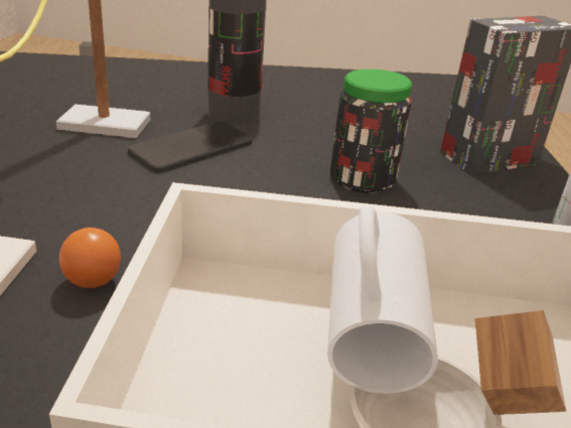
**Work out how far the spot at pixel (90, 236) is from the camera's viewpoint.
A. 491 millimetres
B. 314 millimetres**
A. 491 millimetres

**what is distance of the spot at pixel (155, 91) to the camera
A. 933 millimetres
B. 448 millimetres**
A. 933 millimetres

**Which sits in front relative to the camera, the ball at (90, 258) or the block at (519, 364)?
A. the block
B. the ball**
A. the block

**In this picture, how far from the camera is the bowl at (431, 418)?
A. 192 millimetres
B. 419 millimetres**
B. 419 millimetres

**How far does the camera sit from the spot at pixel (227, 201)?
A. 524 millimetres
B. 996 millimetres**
A. 524 millimetres

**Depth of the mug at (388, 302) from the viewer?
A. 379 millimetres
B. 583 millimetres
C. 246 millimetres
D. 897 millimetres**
A. 379 millimetres

